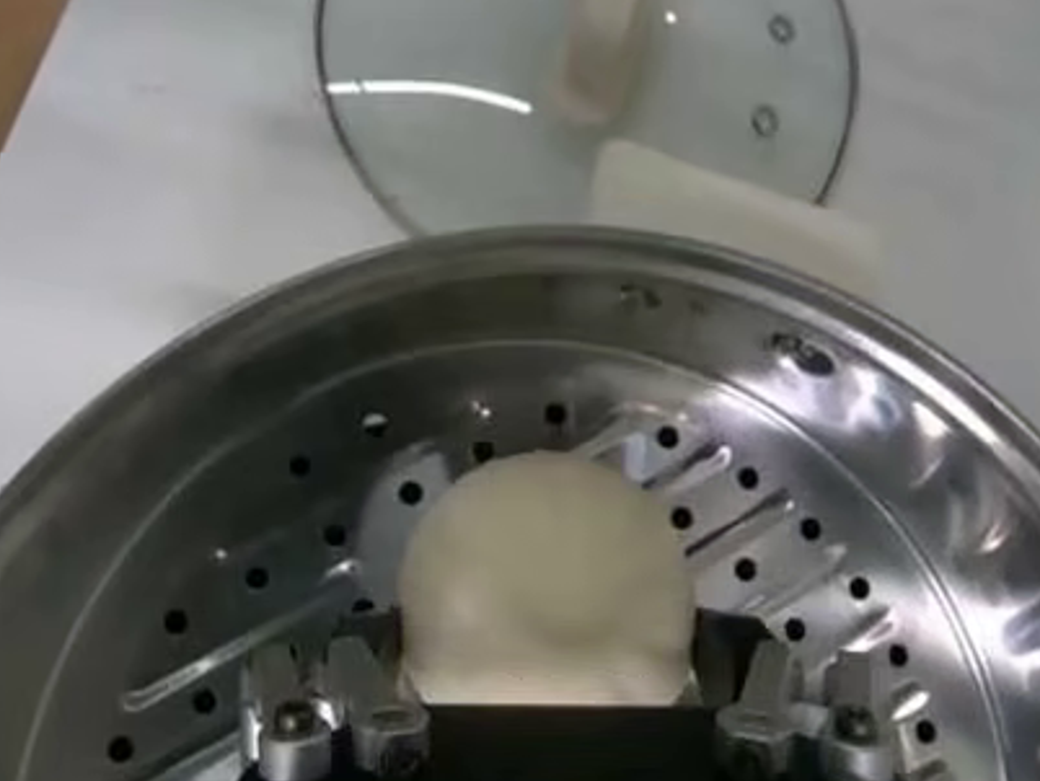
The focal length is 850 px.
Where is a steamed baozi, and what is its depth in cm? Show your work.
Position in the image: (536, 580)
Edge pixels: (399, 577), (692, 577)
Apparent size = 692 - 399 = 293 px
True size ~ 8.0 cm
Distance = focal length * true size / apparent size = 850 * 8.0 / 293 = 23.2 cm
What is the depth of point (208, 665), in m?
0.24
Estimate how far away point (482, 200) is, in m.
0.42
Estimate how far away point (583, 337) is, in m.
0.25
